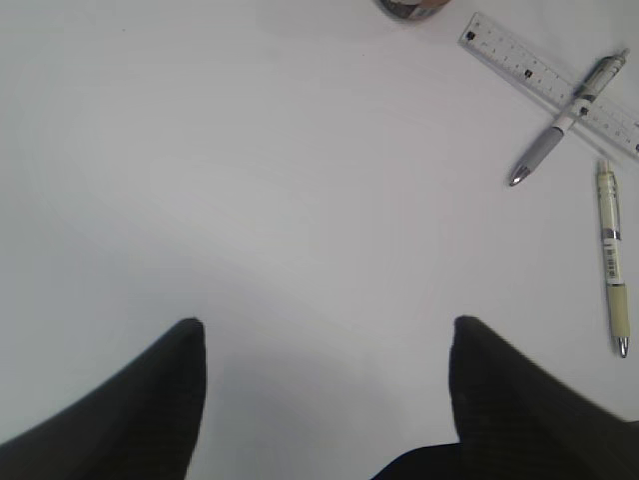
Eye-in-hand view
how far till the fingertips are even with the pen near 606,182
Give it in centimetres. 24.4
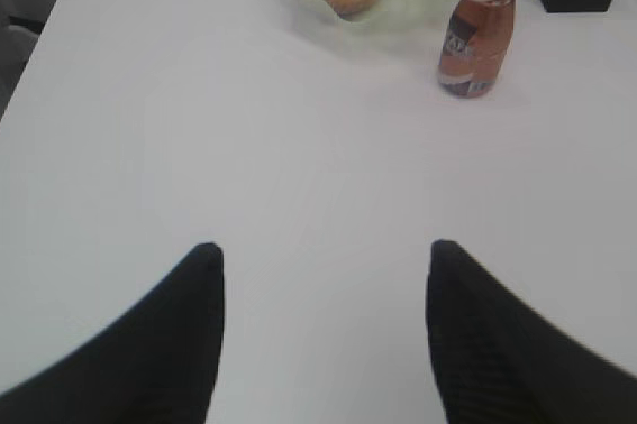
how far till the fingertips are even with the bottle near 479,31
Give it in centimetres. 36.8
